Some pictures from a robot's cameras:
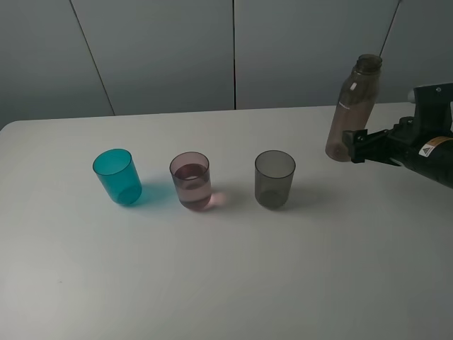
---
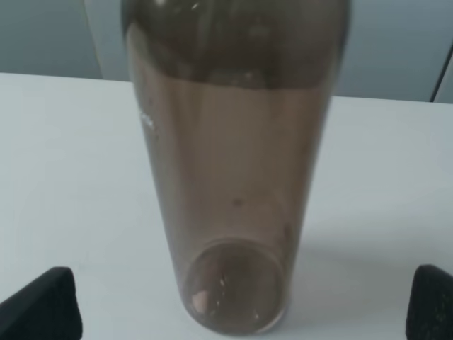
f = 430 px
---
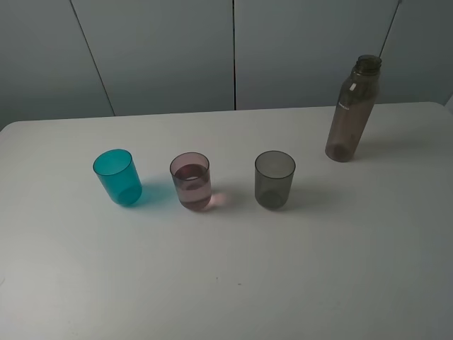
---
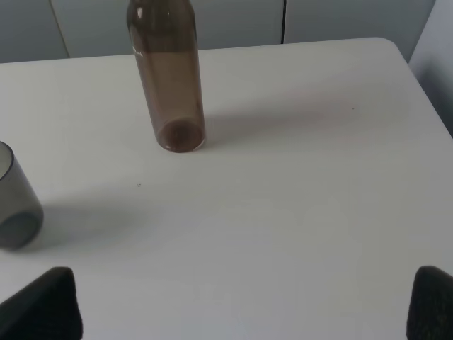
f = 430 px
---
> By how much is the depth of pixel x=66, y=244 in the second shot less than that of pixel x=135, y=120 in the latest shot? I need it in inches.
11.1 inches
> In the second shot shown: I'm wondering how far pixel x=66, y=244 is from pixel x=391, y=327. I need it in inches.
approximately 7.8 inches
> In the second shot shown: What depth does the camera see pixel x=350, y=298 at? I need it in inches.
approximately 9.9 inches
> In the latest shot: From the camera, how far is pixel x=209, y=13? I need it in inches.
approximately 29.1 inches
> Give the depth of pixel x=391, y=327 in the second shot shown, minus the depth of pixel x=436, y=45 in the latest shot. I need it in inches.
-20.3 inches
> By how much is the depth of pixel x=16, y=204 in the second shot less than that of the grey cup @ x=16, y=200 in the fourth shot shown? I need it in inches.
3.7 inches
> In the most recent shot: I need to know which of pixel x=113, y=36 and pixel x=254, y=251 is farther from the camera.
pixel x=113, y=36
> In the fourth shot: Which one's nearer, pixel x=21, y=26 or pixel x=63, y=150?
pixel x=63, y=150
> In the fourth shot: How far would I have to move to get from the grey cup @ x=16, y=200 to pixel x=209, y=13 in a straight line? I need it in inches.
approximately 19.0 inches
